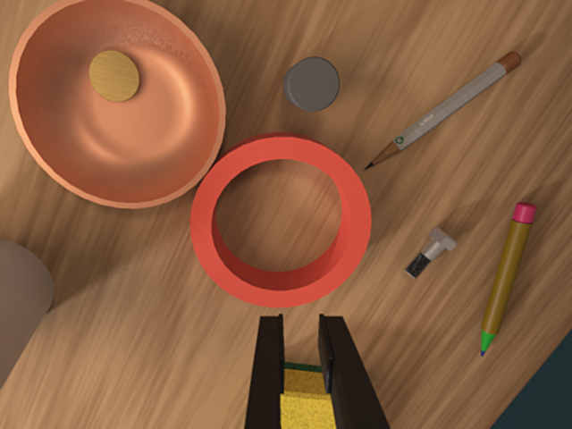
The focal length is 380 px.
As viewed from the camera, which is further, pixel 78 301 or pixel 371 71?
pixel 78 301

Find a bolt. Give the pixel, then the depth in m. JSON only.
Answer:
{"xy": [430, 252], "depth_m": 0.229}

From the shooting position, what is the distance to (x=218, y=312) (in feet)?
0.80

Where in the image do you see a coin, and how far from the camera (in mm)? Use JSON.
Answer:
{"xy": [114, 76], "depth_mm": 190}

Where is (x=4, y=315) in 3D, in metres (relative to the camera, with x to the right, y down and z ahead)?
(-0.131, 0.047, 0.176)

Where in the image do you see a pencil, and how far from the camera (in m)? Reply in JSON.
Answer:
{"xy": [450, 106], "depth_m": 0.206}

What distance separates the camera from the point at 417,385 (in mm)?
276

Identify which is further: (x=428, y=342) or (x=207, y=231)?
(x=428, y=342)

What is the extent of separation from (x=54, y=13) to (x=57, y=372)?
216mm

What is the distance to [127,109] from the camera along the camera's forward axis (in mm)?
198

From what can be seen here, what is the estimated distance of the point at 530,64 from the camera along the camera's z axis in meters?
0.21

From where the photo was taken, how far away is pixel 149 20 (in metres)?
0.17

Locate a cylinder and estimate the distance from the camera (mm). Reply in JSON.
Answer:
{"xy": [311, 84], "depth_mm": 169}

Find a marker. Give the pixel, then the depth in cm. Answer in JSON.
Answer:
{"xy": [507, 272], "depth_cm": 23.9}

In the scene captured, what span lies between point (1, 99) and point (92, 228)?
80mm

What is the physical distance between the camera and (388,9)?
0.643ft

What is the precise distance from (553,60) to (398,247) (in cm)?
13.5

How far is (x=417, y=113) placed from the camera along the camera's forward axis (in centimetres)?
21.4

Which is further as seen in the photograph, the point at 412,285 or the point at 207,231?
the point at 412,285

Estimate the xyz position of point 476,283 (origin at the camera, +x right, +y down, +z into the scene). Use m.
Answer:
(0.128, 0.046, 0.252)

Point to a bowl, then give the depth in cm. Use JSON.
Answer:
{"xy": [105, 133], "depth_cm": 20.1}

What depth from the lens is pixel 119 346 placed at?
0.811 feet

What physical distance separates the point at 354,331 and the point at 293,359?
4.6cm
